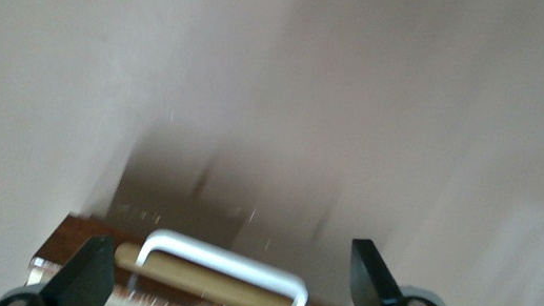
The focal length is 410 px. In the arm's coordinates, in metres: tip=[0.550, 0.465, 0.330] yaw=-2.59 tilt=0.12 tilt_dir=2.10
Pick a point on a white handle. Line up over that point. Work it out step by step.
White handle: pixel (267, 278)
Where the gripper would land: (251, 86)
Offset right in the picture ≈ 0.015 m
Offset up in the picture ≈ -0.158 m
Picture right, in the arm's axes = (cos(yaw), sin(yaw)) = (cos(-2.59), sin(-2.59)) = (-0.852, -0.524)
Picture up, in the arm's axes = (-sin(yaw), cos(yaw)) = (0.524, -0.852)
Move = offset right × picture right + offset up × picture up = 0.015 × (-0.852, -0.524) + (-0.158) × (0.524, -0.852) = (-0.096, 0.127) m
Goal = tip + move = (0.550, 0.465) + (-0.096, 0.127) = (0.454, 0.592) m
Distance to move = √((-0.096)² + 0.127²) = 0.159 m
Lined up before moving (within 0.02 m)? 0.159 ≥ 0.02, so no
